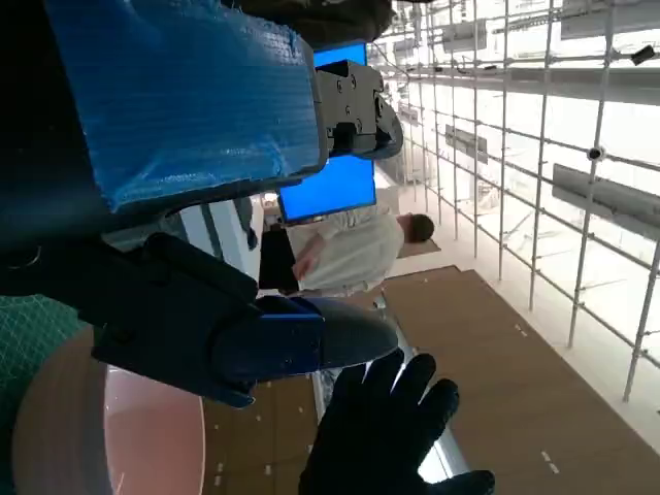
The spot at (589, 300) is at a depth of 279 cm.
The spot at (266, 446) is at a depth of 221 cm.
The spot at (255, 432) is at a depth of 229 cm.
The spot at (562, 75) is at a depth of 248 cm.
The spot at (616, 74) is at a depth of 211 cm.
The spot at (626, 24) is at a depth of 203 cm.
